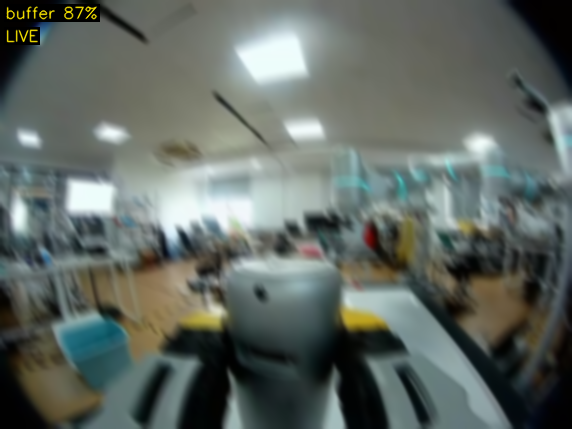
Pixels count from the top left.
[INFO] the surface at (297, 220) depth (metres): 5.02
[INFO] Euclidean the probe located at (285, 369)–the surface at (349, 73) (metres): 2.45
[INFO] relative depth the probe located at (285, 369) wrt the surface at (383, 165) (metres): -4.61
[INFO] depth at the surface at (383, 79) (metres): 1.74
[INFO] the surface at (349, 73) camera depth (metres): 1.74
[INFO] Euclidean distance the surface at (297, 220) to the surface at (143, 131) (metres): 3.99
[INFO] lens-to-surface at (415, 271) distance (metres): 2.04
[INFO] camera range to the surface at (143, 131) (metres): 2.60
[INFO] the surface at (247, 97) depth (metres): 2.28
